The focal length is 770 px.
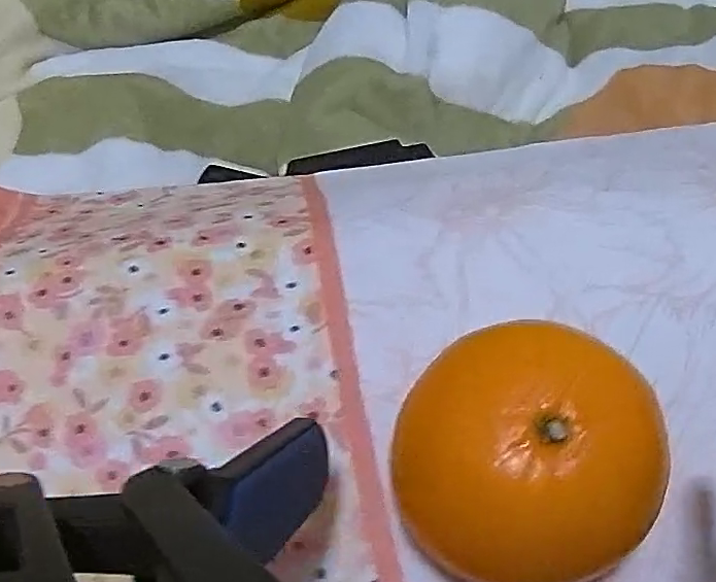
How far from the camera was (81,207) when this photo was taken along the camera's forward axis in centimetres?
25.2

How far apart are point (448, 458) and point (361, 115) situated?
12.76 inches

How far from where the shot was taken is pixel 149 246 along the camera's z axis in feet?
0.72

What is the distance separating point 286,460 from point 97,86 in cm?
43.7

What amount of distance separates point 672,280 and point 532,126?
30.1cm

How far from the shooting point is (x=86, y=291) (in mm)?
207

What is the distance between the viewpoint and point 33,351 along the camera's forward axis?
0.20 metres

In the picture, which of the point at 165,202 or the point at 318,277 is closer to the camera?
the point at 318,277

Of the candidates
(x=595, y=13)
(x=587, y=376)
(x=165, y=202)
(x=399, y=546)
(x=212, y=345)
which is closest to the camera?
(x=587, y=376)

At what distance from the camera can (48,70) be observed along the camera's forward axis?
516mm

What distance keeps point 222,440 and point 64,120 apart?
0.38m

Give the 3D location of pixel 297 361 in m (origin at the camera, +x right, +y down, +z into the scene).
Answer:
(-0.016, 0.018, 0.197)

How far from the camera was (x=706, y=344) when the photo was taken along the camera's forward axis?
19.9 cm

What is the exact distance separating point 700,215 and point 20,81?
1.570 ft

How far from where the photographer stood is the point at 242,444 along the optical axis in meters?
0.19

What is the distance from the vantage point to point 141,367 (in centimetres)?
19.6

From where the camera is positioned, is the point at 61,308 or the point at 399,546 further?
the point at 61,308

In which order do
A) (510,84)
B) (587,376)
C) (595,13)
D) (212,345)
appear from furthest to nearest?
(595,13) → (510,84) → (212,345) → (587,376)

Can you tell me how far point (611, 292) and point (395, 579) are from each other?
100 millimetres

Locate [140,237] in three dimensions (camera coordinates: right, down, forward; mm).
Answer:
(-65, -15, 223)

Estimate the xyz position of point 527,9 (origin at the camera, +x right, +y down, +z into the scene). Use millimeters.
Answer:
(115, -200, 512)

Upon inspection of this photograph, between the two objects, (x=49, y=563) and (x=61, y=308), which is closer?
(x=49, y=563)

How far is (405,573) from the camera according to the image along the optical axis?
169 mm
